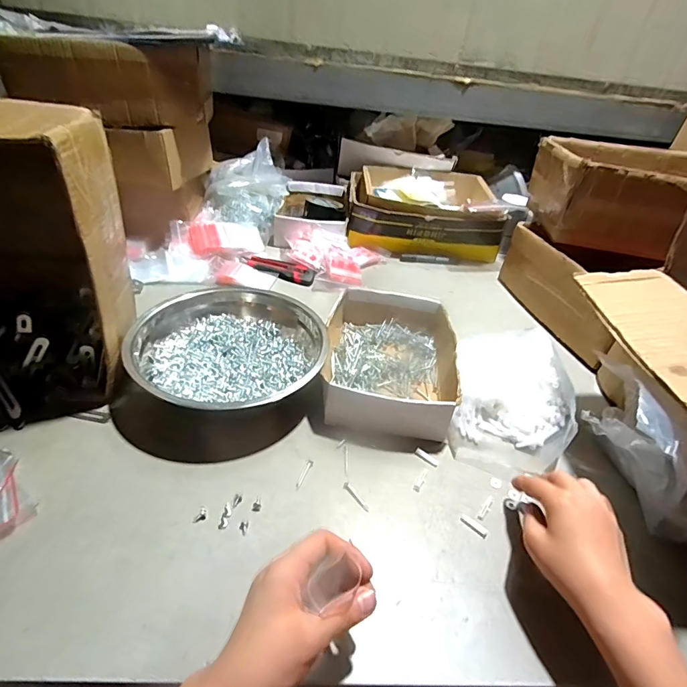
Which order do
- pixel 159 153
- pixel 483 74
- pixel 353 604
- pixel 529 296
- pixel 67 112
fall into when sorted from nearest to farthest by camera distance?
pixel 353 604 < pixel 67 112 < pixel 159 153 < pixel 529 296 < pixel 483 74

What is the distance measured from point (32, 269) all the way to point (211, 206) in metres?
0.39

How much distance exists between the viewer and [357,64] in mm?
883

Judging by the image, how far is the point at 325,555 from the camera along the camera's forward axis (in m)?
0.33

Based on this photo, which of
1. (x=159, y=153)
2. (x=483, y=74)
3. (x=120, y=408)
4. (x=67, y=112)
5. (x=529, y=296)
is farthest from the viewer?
(x=483, y=74)

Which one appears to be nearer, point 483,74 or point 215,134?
point 483,74

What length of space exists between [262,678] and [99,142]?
1.638 feet

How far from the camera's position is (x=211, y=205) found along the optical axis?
0.91m

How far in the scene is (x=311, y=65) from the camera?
878 millimetres

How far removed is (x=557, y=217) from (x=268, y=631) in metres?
0.73

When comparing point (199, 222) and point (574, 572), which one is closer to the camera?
point (574, 572)

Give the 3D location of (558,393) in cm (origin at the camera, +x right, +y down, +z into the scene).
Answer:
(28.5, 6.6, 56.4)

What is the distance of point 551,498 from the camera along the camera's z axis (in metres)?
0.38

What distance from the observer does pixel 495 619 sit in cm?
37.6

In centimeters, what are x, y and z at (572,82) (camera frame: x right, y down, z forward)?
(48.1, -54.8, 89.5)

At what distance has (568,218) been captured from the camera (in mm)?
712

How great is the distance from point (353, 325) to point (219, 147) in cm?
63.9

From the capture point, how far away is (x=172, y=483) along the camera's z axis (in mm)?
445

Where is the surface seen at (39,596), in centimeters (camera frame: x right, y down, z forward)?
(-25.0, 20.9, 35.1)

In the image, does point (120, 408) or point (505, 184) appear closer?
point (120, 408)

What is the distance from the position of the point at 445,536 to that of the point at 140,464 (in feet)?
1.09

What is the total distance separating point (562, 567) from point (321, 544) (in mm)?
198

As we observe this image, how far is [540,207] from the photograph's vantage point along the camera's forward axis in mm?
817
